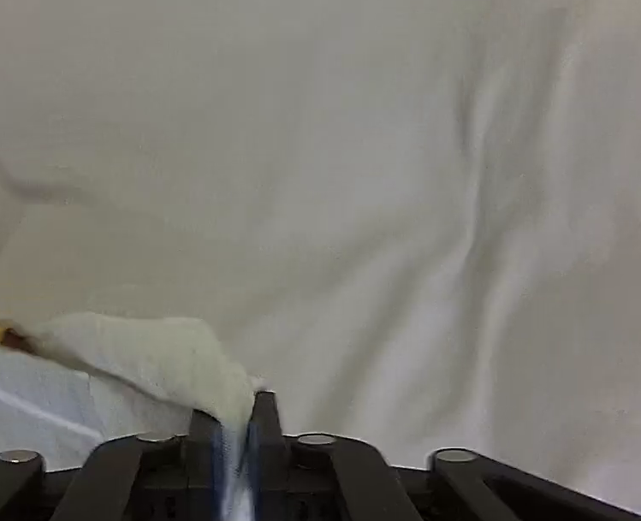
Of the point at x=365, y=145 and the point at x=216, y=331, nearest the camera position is the point at x=216, y=331.
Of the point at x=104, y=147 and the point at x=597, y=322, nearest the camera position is the point at x=597, y=322.
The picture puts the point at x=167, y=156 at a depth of 16.8 in.
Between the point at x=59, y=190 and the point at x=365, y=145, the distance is 8.3 in.
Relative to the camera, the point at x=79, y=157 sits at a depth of 16.5 in.
